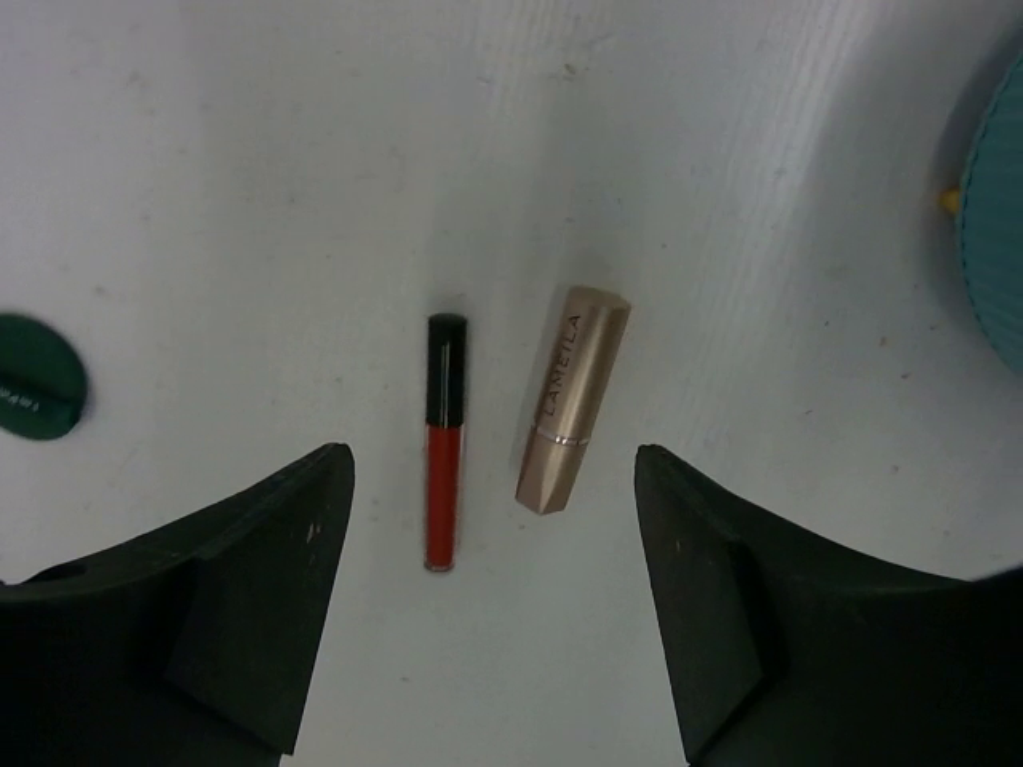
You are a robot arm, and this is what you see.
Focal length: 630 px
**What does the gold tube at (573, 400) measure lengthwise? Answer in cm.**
~8.0 centimetres

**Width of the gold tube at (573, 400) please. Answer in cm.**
~2.0 centimetres

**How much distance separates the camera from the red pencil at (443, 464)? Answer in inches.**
~9.0 inches

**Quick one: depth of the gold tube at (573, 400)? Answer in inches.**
~8.1 inches

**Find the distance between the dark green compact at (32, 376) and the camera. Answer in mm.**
~231 millimetres

